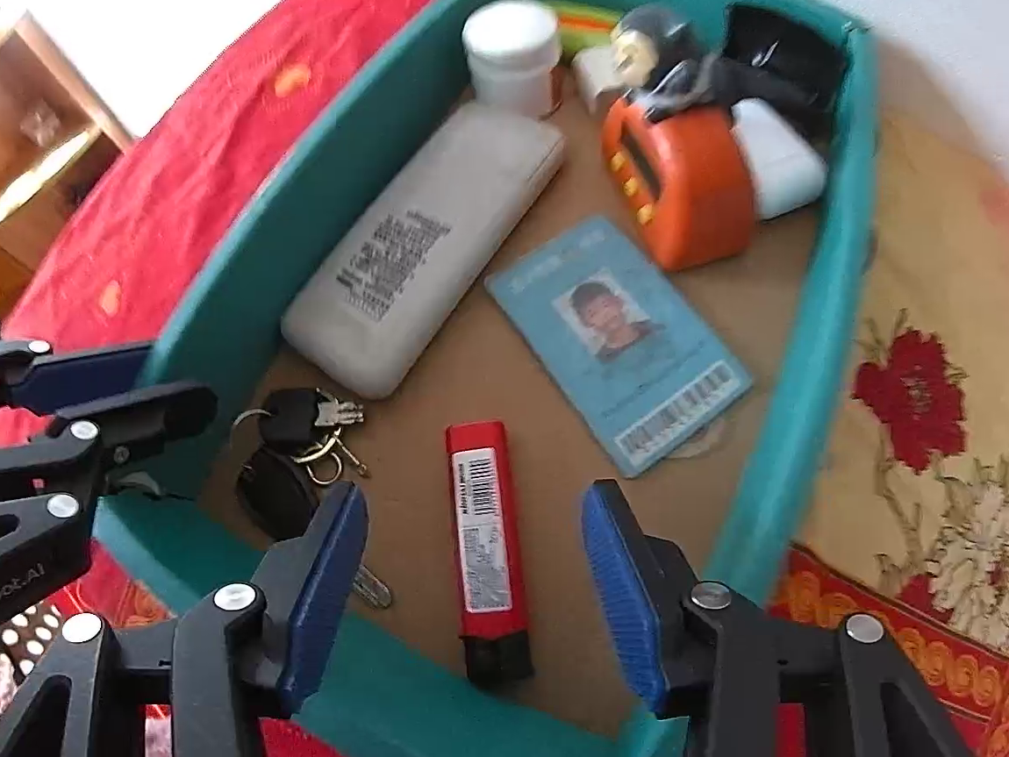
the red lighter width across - 0.020 m
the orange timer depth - 0.166 m
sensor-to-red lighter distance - 0.174 m
